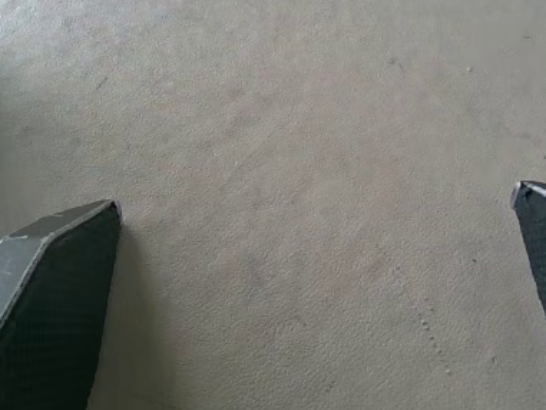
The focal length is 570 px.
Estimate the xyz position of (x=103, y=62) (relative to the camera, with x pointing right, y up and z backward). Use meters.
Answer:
(-0.039, 0.033, -0.129)

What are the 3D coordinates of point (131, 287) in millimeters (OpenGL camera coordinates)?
(-25, -15, -101)

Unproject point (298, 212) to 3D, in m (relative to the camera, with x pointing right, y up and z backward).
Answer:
(0.005, -0.001, -0.109)

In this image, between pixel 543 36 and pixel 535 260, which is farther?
pixel 543 36

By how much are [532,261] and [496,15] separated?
2.90 inches

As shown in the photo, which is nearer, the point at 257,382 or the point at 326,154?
the point at 257,382

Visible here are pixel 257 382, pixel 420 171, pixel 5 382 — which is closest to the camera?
pixel 5 382

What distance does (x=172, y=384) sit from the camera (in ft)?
0.298

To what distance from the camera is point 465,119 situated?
0.123m

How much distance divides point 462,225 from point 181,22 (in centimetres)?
8.2

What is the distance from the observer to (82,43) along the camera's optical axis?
13.2 cm

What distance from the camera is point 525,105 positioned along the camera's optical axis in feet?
0.413

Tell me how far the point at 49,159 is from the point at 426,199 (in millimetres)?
76

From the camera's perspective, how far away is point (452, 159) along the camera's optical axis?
0.117 metres

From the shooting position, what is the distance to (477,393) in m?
0.091

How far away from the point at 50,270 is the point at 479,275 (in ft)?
0.237

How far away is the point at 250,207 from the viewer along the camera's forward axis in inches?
4.31

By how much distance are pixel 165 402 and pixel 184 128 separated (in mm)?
56

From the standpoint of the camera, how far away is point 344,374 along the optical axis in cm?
9.2

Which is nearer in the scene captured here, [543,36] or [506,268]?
[506,268]

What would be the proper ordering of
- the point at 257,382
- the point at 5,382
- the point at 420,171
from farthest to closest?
the point at 420,171 → the point at 257,382 → the point at 5,382

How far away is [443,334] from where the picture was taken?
96mm

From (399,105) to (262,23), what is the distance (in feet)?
0.132
